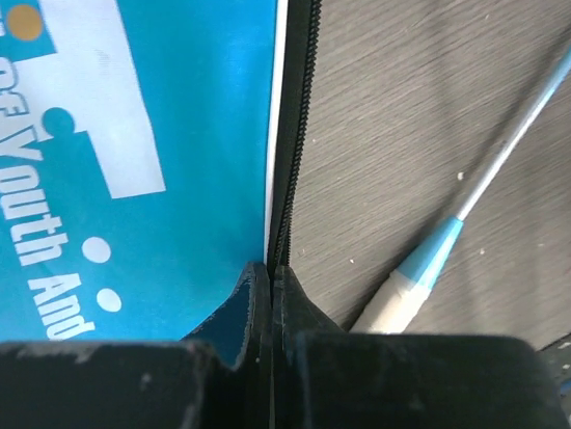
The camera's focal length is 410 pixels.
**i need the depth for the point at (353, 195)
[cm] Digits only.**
22.4

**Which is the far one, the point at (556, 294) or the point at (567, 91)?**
point at (556, 294)

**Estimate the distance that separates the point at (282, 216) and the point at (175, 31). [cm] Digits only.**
7.7

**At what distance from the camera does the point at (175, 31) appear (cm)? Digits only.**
14.6

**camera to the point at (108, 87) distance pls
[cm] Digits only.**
14.8

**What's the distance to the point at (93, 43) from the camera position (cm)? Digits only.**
14.2

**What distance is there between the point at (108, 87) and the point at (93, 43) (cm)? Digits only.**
1.5

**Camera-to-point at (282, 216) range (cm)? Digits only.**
15.0

